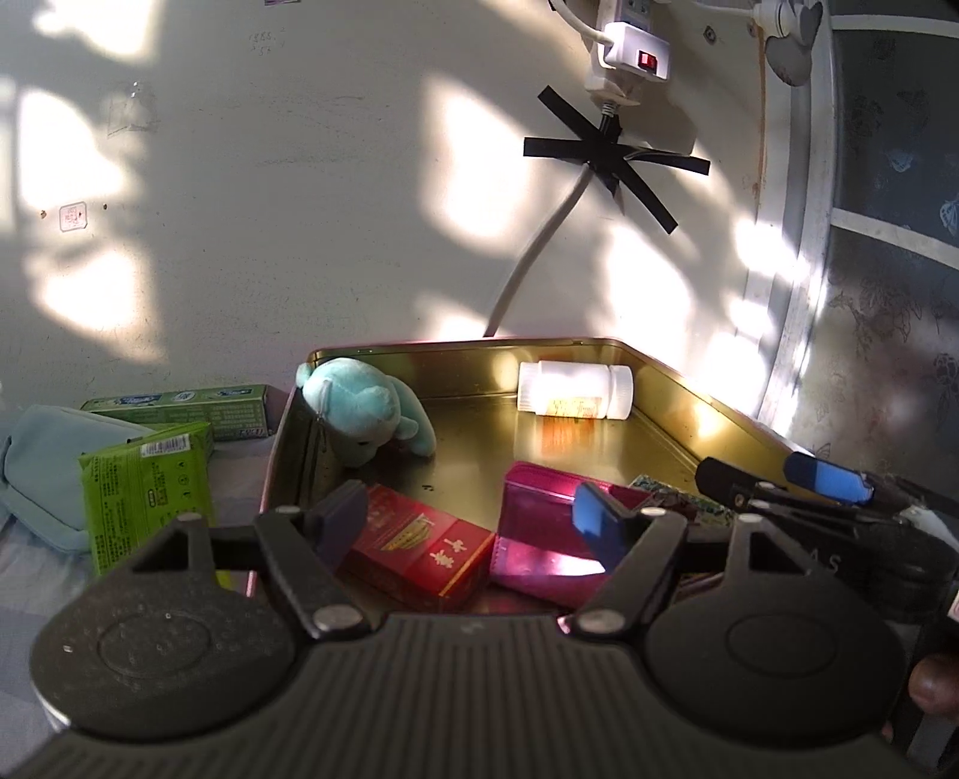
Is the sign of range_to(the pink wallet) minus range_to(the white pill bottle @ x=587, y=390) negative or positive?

Negative.

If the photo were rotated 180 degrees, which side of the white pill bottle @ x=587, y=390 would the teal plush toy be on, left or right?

Right.

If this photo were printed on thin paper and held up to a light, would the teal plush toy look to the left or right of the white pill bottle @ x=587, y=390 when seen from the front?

Left.

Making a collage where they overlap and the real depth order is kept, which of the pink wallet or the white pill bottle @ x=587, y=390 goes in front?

The pink wallet.

